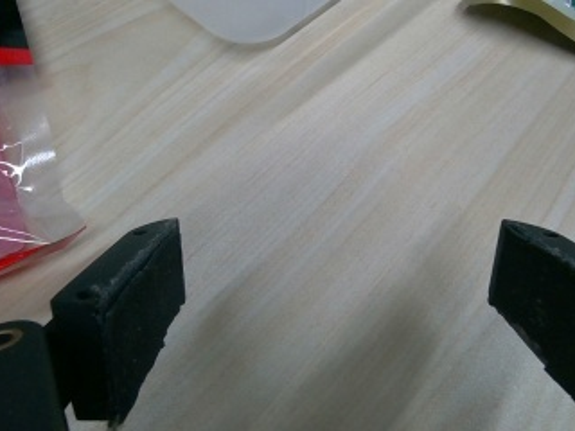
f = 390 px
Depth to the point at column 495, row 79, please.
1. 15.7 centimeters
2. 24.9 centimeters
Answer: 1.
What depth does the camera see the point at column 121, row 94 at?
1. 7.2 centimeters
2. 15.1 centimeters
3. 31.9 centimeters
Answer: 2.
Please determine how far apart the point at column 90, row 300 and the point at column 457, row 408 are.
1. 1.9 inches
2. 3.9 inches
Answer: 2.
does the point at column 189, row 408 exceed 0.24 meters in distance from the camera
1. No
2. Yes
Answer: 1.
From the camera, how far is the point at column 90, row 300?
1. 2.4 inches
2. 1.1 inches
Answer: 1.
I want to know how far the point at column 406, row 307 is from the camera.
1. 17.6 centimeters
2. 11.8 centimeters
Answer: 2.
